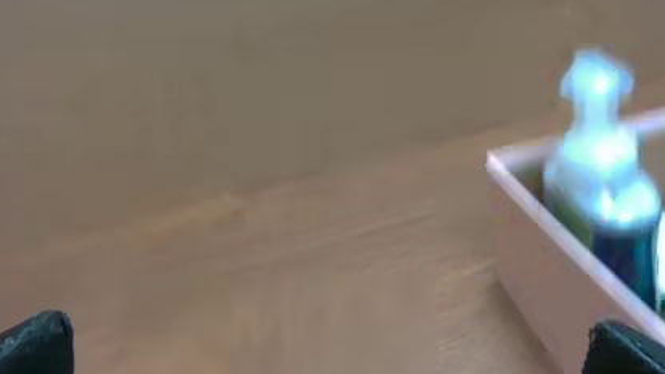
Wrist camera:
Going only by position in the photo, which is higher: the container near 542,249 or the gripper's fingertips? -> the container near 542,249
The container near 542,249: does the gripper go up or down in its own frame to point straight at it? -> down
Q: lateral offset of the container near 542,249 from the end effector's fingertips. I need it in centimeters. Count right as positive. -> 11.9
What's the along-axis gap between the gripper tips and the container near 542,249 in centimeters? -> 17.3
